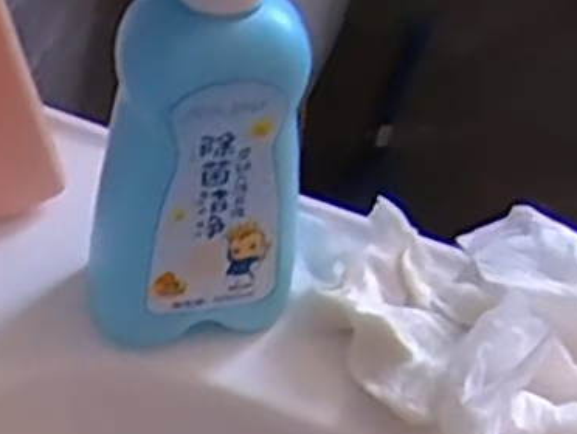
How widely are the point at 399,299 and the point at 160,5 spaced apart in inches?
7.04

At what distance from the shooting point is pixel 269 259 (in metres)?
0.417

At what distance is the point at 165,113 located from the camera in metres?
0.356

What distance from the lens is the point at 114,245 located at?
1.362 ft

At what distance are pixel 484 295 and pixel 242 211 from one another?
0.400ft

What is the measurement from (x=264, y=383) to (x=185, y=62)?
14.4 cm

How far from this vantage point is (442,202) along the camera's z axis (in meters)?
1.592

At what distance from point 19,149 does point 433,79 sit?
3.284 feet

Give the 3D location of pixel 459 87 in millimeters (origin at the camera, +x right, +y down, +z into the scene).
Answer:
(216, -165, 1357)

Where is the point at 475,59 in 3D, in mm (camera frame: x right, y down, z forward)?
(225, -191, 1296)

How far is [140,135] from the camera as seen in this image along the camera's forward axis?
0.371m

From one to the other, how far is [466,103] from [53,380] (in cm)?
103.1

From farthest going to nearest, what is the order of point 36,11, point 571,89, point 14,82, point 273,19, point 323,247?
point 571,89
point 36,11
point 323,247
point 14,82
point 273,19

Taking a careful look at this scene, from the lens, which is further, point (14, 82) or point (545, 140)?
point (545, 140)

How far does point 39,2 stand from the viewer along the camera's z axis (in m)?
0.613

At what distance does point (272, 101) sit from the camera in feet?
1.188

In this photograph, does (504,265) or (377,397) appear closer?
(377,397)

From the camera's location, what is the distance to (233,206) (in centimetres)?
38.9

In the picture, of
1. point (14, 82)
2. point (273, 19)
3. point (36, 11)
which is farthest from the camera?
point (36, 11)

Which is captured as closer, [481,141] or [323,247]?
[323,247]

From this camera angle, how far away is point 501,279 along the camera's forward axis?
455 millimetres

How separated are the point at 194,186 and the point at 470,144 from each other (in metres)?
1.126

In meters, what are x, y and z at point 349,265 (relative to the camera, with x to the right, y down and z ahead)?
(0.026, 0.021, 0.453)
